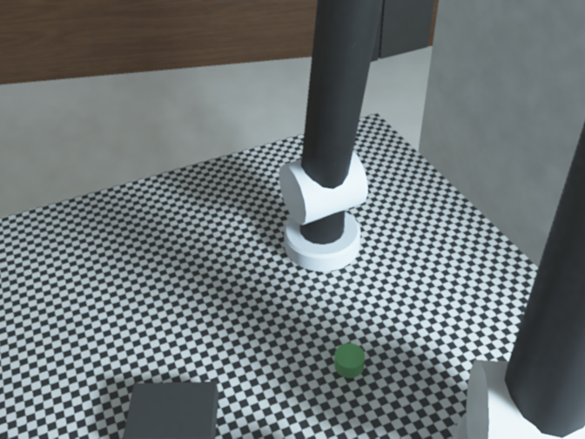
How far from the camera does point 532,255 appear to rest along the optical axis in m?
1.095

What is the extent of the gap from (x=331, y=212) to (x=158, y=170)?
5.634 ft

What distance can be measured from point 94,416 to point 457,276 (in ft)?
1.731

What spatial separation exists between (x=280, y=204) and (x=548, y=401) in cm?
57.6

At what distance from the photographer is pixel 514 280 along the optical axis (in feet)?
2.886

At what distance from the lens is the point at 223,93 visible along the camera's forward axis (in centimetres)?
287.2

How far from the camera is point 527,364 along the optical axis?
1.723 feet

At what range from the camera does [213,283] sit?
2.918 feet

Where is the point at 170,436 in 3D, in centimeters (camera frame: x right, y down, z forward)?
(-13.8, 24.4, 68.1)

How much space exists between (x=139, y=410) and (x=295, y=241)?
0.328 metres

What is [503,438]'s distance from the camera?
554 mm

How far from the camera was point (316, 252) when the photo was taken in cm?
88.3

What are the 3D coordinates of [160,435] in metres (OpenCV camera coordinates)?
(-0.149, 0.243, 0.683)

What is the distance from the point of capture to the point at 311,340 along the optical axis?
0.811m

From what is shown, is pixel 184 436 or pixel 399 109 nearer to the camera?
pixel 184 436

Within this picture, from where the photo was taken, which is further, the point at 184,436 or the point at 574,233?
the point at 184,436
